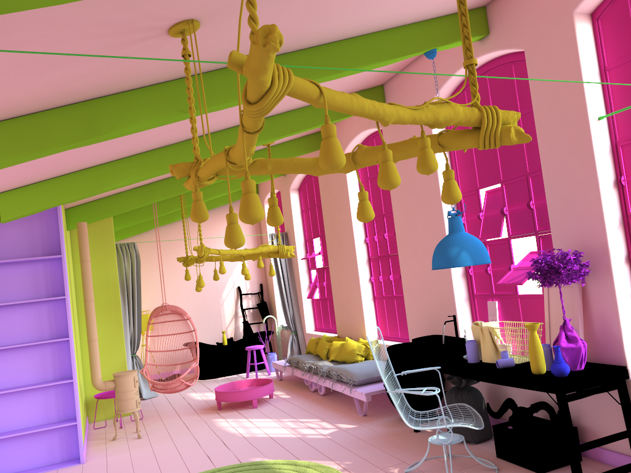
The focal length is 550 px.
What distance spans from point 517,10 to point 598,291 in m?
2.54

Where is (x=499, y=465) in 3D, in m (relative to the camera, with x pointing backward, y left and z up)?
(-4.59, -1.54, -1.87)

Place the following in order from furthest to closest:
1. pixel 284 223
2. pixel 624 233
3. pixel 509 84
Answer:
pixel 284 223
pixel 509 84
pixel 624 233

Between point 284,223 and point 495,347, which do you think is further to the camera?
point 284,223

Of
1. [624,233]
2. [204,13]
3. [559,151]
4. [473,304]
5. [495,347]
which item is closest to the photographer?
[204,13]

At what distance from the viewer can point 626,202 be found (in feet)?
14.0

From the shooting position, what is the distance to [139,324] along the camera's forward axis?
9837 mm

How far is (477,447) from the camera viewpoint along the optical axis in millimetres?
5099

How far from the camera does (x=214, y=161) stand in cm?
280

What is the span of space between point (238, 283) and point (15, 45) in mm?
9940

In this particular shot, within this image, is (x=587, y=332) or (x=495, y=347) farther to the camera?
(x=495, y=347)

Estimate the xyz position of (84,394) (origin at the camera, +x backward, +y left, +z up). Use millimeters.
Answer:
(-7911, 3350, -2197)

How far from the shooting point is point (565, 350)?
4154 millimetres

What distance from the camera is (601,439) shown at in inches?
155

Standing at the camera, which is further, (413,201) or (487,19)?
(413,201)

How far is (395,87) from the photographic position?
682 cm

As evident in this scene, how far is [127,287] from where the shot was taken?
385 inches

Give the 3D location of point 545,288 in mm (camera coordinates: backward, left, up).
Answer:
(-4790, -2012, -401)

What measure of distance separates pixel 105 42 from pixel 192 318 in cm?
951

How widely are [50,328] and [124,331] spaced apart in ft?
11.0

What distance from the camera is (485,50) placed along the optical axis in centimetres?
526

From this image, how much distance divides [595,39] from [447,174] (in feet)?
8.63

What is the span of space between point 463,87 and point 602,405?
3.10 m
